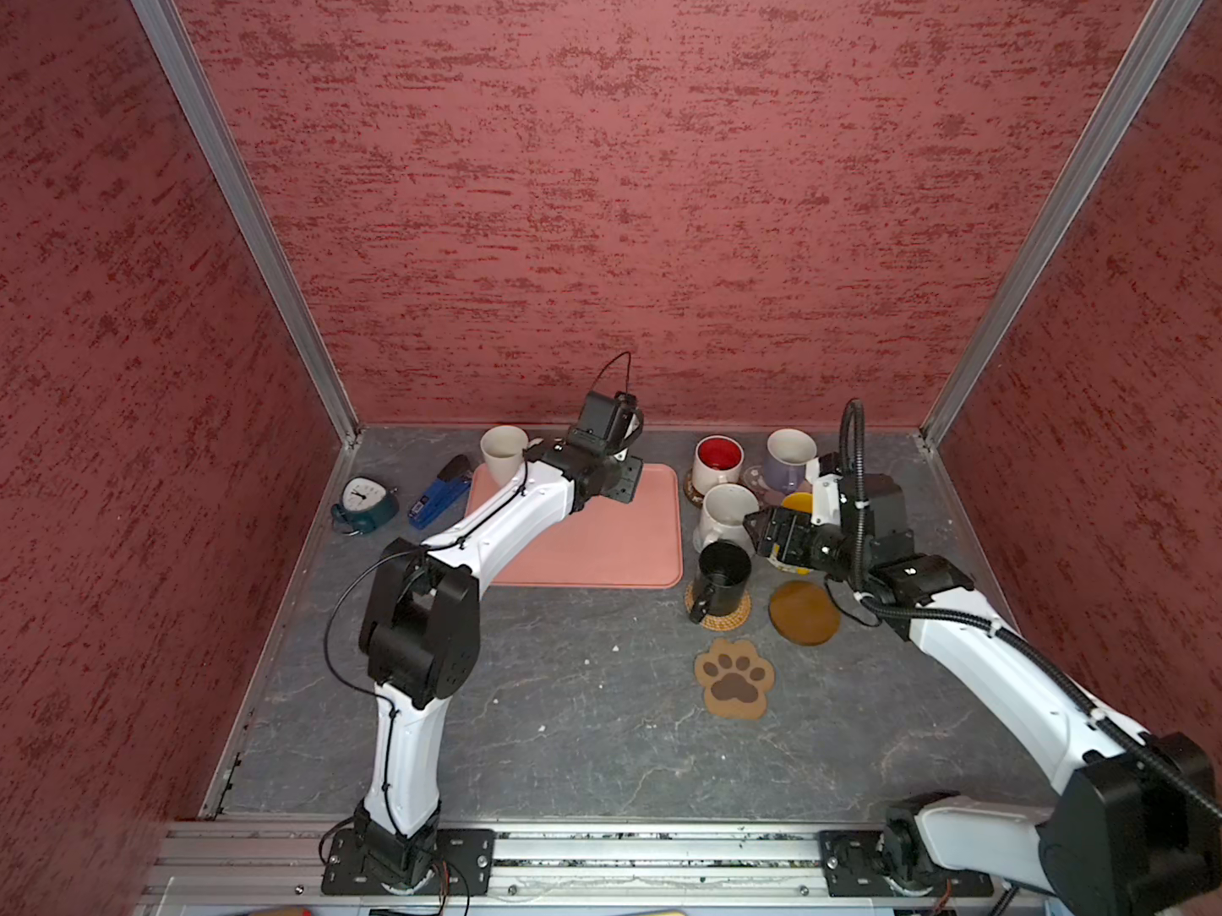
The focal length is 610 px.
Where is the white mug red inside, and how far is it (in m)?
(717, 459), 1.087 m
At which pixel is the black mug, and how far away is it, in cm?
(723, 569), 96.5 cm
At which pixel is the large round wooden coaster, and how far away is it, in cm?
(804, 613), 97.8 cm
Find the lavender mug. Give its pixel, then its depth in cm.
(789, 449), 113.6 cm
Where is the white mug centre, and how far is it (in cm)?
(725, 506), 103.3 cm
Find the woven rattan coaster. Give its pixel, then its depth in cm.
(730, 621), 97.2 cm
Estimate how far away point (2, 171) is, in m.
0.56
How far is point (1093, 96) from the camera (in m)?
0.81
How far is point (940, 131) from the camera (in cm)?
83.2
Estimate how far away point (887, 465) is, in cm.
118.1
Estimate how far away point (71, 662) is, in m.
0.64
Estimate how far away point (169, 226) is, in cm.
77.1
